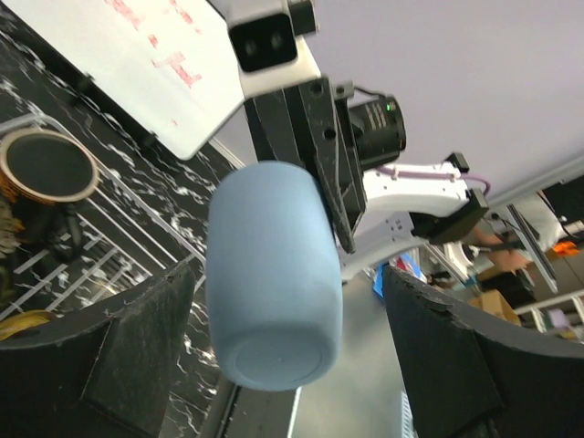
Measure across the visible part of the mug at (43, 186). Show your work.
Physical size ~ 15.1 cm
Opposite edges: (30, 244), (56, 132)
Apparent size = sqrt((56 - 30)**2 + (244 - 132)**2) = 115 px
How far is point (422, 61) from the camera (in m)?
0.733
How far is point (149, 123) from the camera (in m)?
0.694
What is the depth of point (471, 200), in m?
0.462
